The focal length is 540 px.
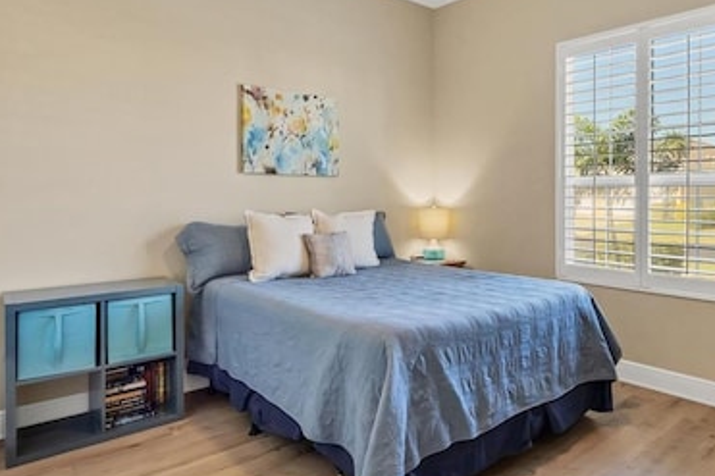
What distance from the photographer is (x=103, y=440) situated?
295 centimetres

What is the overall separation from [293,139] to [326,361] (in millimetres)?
2092

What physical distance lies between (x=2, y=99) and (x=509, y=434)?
9.65ft

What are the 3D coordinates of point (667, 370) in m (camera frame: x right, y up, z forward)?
(1.90, -0.81, 3.08)

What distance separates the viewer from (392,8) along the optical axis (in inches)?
173

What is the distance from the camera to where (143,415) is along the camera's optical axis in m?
3.13

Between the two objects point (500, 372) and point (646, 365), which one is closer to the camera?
point (500, 372)

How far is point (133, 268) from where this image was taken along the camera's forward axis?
11.0ft

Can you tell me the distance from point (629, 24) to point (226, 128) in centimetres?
268

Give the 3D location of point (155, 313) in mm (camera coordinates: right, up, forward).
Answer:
(-1019, -379, 3029)

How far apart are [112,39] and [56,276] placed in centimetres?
133

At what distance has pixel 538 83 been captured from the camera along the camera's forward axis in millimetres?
3749

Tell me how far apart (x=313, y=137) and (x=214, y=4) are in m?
1.06

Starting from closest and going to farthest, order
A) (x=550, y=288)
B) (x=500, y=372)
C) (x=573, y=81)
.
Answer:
(x=500, y=372), (x=550, y=288), (x=573, y=81)

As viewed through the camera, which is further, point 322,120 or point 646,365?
point 322,120

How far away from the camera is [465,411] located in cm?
210

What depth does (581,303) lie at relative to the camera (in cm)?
266

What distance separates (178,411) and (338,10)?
9.60 feet

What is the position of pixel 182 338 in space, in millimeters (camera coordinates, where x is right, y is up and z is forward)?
(-911, -528, 3123)

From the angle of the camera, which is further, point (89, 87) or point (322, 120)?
point (322, 120)

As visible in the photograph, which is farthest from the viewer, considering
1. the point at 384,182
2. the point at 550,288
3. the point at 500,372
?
the point at 384,182

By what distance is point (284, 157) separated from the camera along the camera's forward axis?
387 centimetres

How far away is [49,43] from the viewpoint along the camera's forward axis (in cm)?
304
